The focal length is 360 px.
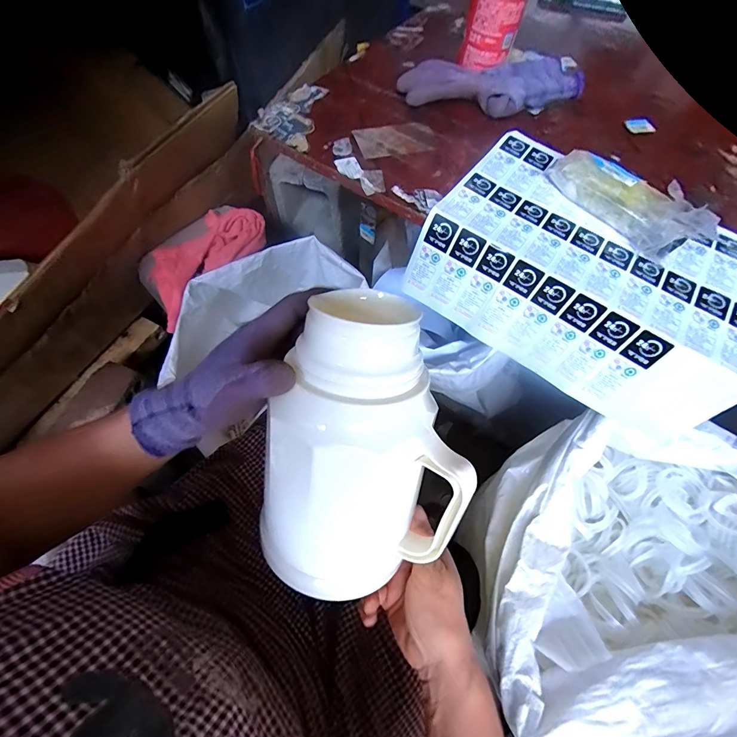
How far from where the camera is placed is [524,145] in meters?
0.390

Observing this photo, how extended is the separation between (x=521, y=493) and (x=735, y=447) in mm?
226

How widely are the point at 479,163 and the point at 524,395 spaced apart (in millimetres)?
597

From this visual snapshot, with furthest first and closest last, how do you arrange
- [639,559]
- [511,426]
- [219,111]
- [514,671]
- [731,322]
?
[511,426] → [219,111] → [639,559] → [514,671] → [731,322]

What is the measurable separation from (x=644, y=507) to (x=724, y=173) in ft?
1.279

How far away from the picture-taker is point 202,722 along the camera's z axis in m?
0.205

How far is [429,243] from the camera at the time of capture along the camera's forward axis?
36.3 cm

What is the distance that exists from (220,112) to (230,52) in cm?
15.3

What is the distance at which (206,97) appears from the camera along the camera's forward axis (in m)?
0.503

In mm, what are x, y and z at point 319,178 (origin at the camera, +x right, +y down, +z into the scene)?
(-98, -383, 723)

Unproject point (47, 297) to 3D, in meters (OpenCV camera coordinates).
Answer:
(-0.414, -0.092, 0.463)

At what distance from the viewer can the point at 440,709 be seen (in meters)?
0.264

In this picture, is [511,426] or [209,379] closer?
[209,379]

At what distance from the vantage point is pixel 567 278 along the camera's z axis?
321 millimetres

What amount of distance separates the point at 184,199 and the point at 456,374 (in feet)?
1.786

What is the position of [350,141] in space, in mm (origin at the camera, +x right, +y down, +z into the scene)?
(-19, -241, 382)

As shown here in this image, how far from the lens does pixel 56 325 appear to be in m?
0.508

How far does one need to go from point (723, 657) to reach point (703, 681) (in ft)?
0.111

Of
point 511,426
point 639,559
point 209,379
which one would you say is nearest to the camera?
point 209,379

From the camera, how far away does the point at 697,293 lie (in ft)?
1.050

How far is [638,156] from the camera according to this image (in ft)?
1.305

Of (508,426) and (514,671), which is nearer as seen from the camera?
(514,671)

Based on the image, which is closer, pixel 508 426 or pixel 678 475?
pixel 678 475
